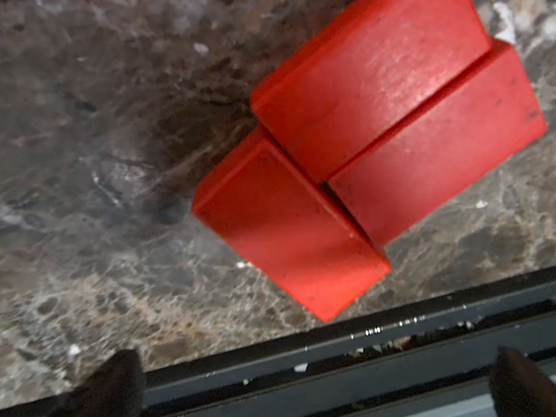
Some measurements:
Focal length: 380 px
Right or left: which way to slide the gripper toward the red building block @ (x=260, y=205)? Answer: left
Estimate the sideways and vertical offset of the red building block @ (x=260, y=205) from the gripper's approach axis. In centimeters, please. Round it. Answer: left by 2 centimeters, up by 3 centimeters
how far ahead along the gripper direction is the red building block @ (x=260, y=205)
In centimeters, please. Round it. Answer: 3 centimeters
